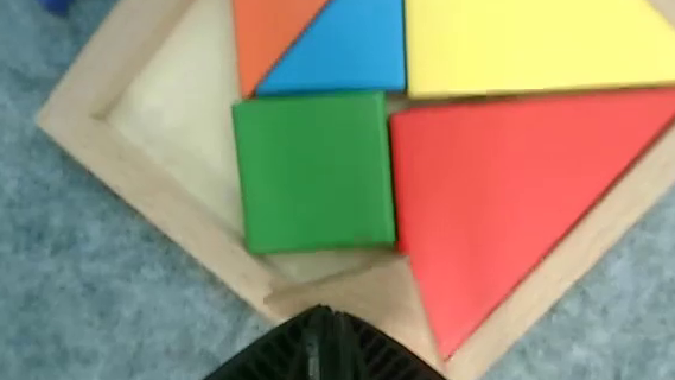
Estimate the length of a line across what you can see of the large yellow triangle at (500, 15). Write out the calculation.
Actual size ≈ 5.4 cm
Endpoints: (406, 19), (655, 9)
Apparent size = sqrt((655 - 406)^2 + (19 - 9)^2) = 249 px
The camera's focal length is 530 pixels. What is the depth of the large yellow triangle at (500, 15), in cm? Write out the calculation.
Depth = focal length * actual size / apparent size = 530 * 5.4 / 249 = 11.5 cm
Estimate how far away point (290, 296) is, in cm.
13.0
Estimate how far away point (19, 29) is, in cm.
13.0
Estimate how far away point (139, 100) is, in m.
0.129
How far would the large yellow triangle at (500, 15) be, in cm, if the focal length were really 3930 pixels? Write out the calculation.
Depth = focal length * actual size / apparent size = 3930 * 5.4 / 249 = 85.2 cm
